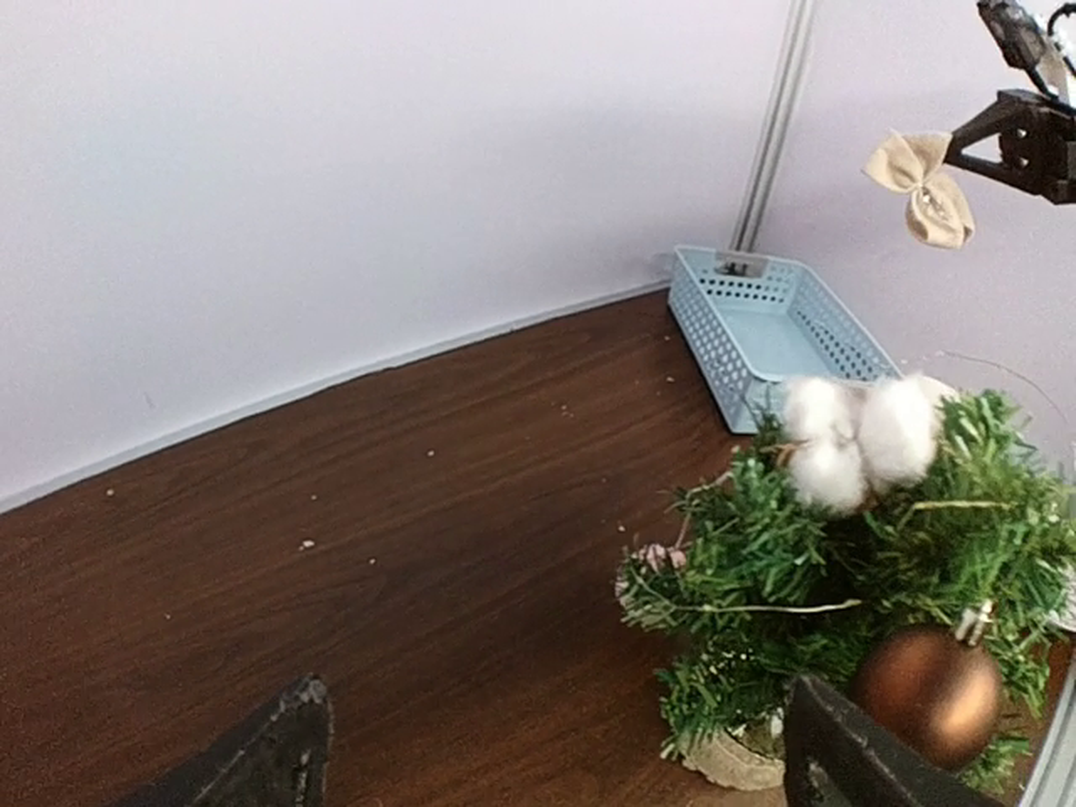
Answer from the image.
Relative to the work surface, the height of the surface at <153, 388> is 0.04m.
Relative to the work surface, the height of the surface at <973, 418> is 0.26m.
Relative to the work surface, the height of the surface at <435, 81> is 0.28m.
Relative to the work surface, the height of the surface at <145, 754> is 0.00m.
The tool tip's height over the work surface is 0.26m.
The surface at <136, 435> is 0.00m above the work surface.
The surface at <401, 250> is 0.11m above the work surface.
